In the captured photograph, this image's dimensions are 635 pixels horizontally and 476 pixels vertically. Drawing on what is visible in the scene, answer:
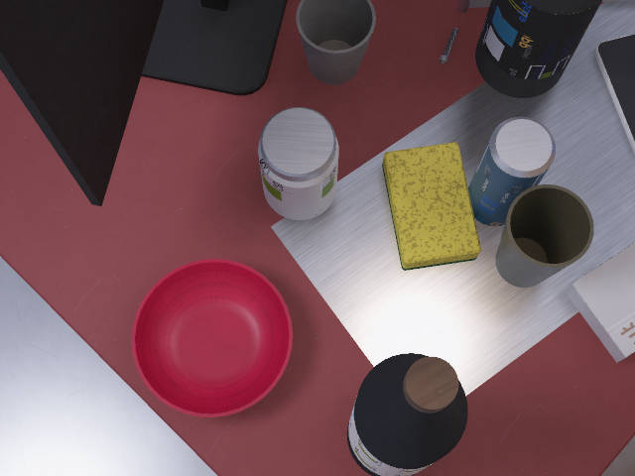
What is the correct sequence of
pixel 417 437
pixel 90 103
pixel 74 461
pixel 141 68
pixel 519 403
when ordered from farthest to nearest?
pixel 74 461
pixel 519 403
pixel 141 68
pixel 90 103
pixel 417 437

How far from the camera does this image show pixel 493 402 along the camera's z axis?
2.723 feet

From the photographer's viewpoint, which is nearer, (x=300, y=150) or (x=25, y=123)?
(x=300, y=150)

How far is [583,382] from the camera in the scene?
83.5 cm

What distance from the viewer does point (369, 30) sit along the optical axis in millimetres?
857

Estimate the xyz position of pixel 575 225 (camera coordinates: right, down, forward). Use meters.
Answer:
(0.216, -0.010, 0.793)

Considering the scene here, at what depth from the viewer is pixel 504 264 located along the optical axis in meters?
0.825

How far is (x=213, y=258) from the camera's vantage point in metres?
0.868

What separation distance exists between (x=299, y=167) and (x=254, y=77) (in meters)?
0.173

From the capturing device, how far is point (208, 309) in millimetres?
849

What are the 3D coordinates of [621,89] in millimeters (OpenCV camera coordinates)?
(292, -142, 911)

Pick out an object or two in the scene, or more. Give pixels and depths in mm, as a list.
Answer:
- cup [335,34]: 922 mm
- sponge [431,206]: 854 mm

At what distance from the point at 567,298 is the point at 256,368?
287 mm

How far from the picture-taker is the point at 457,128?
2.976 ft

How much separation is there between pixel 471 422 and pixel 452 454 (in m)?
0.032

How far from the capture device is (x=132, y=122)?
90.8 centimetres

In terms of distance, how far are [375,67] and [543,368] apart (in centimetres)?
32.8

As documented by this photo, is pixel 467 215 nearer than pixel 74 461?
Yes
